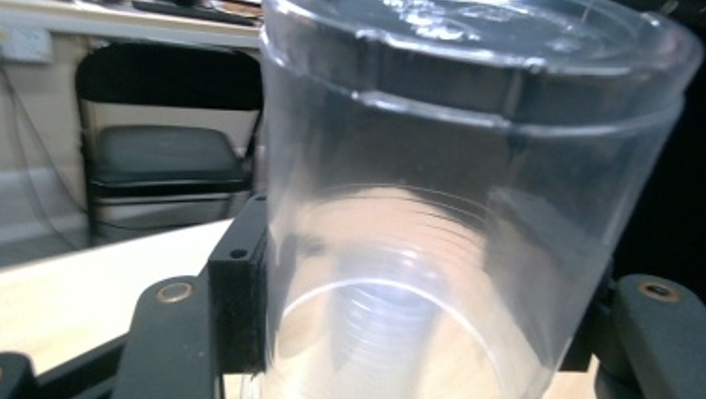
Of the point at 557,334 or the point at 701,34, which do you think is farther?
the point at 701,34

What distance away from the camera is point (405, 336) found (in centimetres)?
7.0

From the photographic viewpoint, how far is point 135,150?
1114mm

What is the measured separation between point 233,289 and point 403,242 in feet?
0.110

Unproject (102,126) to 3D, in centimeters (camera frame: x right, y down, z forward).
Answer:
(-79.7, -23.2, 127.6)

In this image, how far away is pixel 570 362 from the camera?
0.080 m

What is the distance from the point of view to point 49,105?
118.1 centimetres

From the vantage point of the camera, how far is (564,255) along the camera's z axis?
2.48 inches

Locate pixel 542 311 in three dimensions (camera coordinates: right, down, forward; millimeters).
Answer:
(31, 19, 68)

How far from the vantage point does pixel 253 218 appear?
0.283ft

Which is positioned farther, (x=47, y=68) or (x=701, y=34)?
(x=47, y=68)

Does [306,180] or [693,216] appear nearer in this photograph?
[306,180]

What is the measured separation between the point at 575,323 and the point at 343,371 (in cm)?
4.3

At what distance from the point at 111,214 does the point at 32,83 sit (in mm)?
503

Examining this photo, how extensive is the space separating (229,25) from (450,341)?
162.4 centimetres

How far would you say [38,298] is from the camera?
34.2 cm

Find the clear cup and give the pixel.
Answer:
(461,212)

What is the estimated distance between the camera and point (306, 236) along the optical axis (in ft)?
0.221
